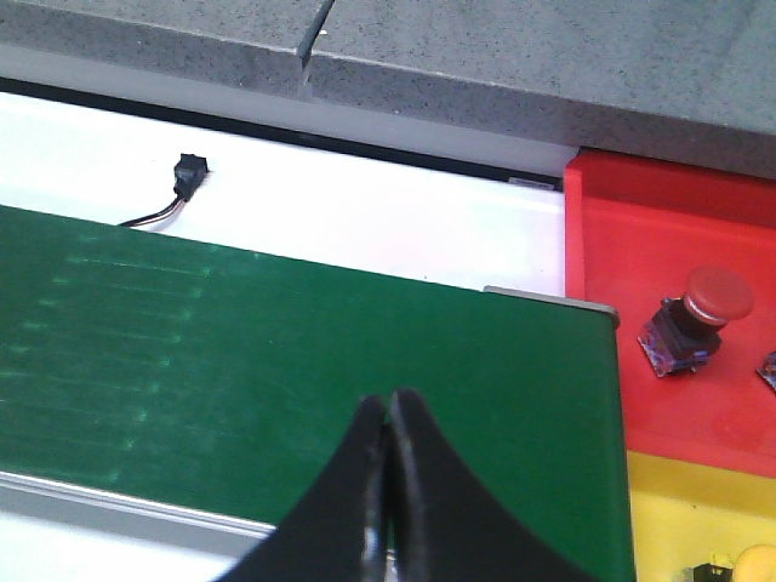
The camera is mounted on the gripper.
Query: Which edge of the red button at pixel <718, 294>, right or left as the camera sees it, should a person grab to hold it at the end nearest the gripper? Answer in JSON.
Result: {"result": "left"}
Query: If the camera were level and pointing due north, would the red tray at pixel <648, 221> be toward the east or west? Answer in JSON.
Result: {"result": "east"}
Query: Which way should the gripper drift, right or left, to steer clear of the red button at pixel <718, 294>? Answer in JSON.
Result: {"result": "left"}
